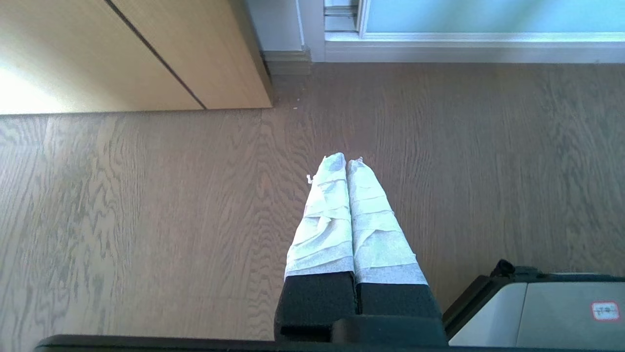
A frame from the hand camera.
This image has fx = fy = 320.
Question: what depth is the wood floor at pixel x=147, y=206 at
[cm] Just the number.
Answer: 70.7

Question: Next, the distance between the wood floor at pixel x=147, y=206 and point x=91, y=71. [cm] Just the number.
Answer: 29.0

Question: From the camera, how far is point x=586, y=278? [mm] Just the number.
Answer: 399

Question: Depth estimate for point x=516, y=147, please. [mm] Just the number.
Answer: 704

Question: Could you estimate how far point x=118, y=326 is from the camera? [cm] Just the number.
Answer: 65.6

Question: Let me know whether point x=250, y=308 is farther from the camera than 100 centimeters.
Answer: No.

